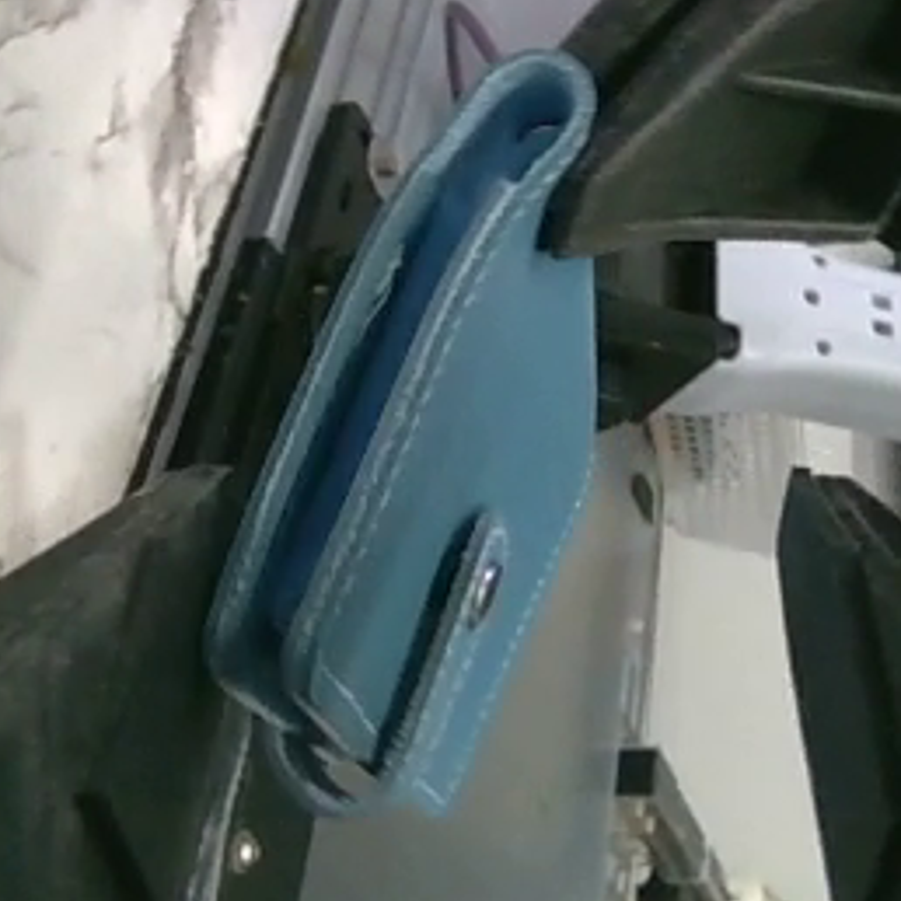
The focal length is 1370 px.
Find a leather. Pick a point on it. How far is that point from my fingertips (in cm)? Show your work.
Where the fingertips would meet: pixel (508, 505), depth ~ 14.9 cm
Leather: pixel (424, 487), depth ~ 14.7 cm
Forward = object depth - fingertip depth = 14.7 - 14.9 = -0.2 cm
Right of the fingertips ~ -0.9 cm
Down from the fingertips ~ -0.2 cm
Distance = sqrt(forward**2 + right**2 + down**2) = sqrt((-0.2)**2 + (-0.9)**2 + (-0.2)**2) = 0.9 cm
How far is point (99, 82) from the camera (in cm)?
39.9
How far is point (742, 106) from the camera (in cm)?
18.8
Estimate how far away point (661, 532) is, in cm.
107.6
